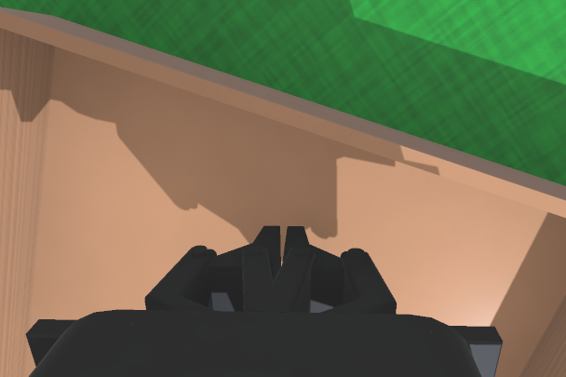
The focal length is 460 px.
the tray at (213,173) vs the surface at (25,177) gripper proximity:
The tray
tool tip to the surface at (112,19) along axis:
1 inch
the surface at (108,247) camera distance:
7 inches
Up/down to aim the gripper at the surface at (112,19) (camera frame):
Up
